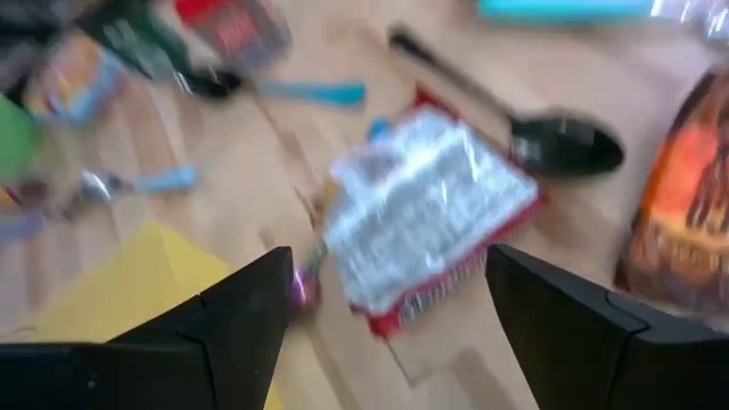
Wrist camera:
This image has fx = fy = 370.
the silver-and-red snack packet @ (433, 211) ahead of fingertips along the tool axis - 6.6 cm.
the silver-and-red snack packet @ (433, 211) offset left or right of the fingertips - 2.2 cm to the right.
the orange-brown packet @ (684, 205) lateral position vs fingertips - 14.9 cm to the right.
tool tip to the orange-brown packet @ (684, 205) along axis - 7.5 cm.
